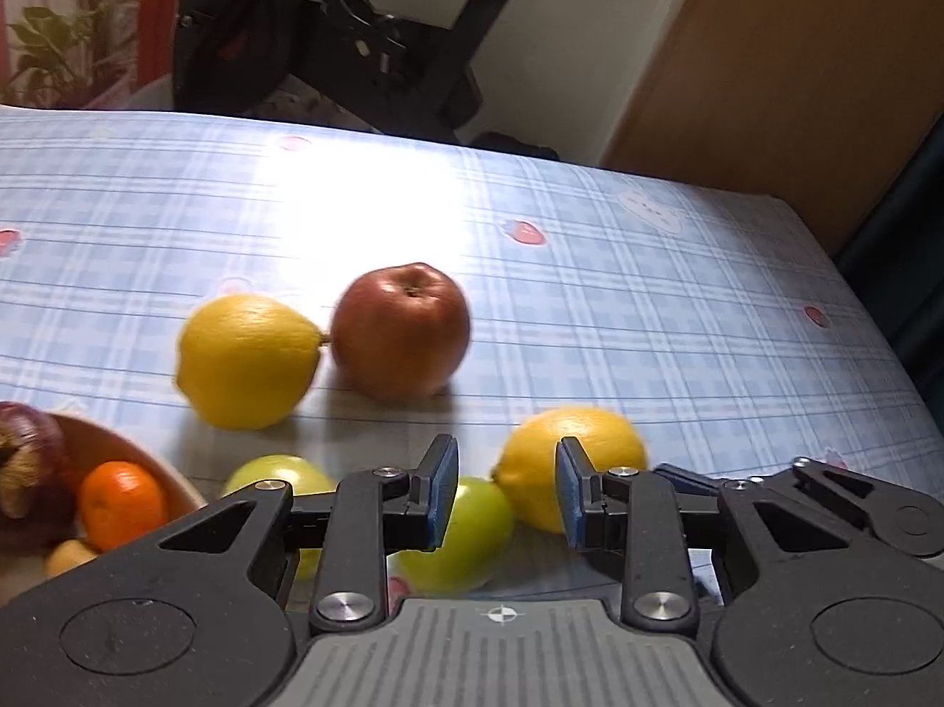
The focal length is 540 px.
Q1. Numbering the items starting from the image's left edge, which gets number 1, the lemon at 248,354 or the small brown round fruit at 400,325?
A1. the lemon

Q2. Compared with the spot now at the image centre, does the lemon slip out of the picture later or earlier when the camera turns right?
A2. earlier

